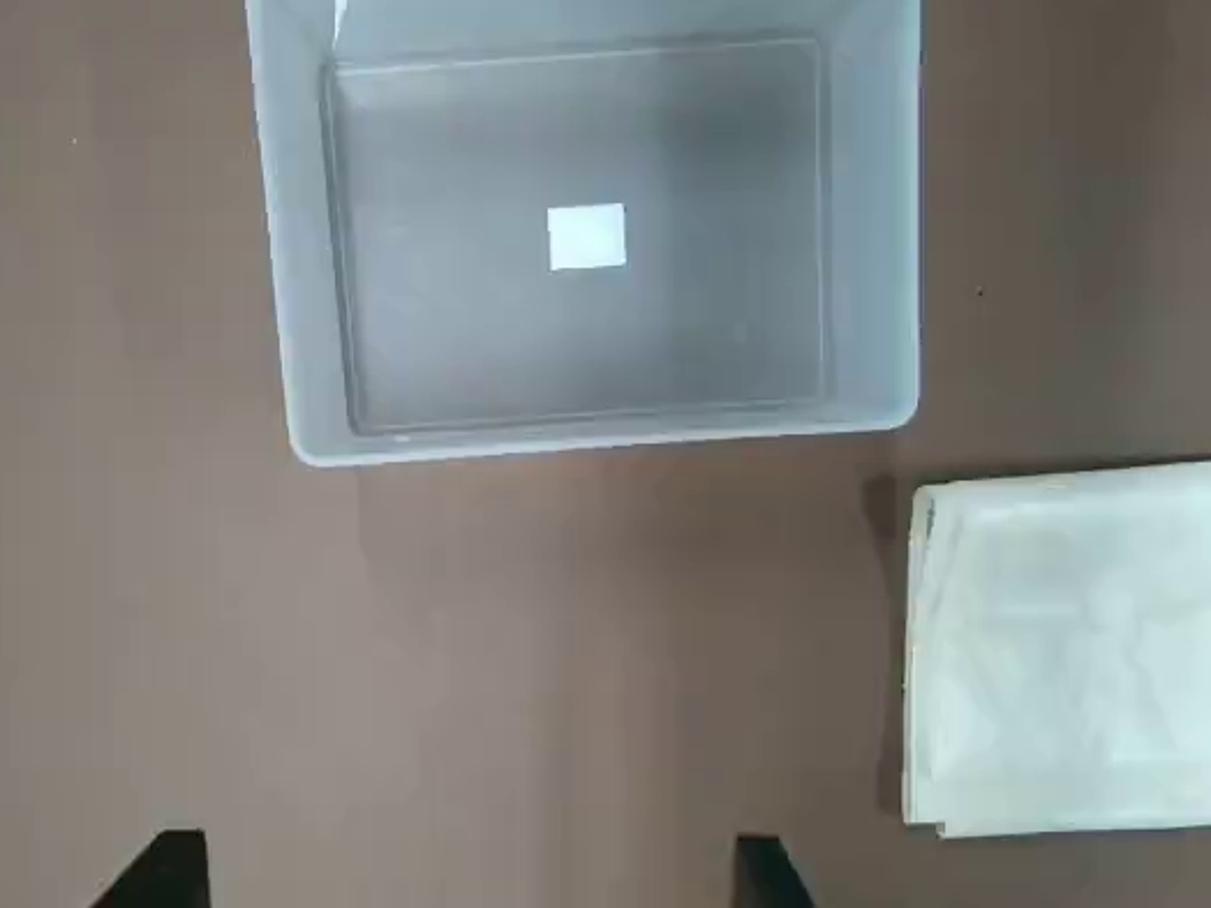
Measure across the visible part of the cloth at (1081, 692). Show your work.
True span: about 23.6 cm
Endpoints: (1081, 474), (1081, 828)
Span in pixels = 828 - 474 = 354 px
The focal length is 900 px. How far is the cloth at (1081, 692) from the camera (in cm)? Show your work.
Distance from the camera = focal length * true span / span in pixels = 900 * 23.6 / 354 = 60.0 cm
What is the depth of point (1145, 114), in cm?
52.8
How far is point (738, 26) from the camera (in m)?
0.52
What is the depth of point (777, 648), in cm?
58.1
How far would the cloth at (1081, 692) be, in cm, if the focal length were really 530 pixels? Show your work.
Distance from the camera = focal length * true span / span in pixels = 530 * 23.6 / 354 = 35.3 cm
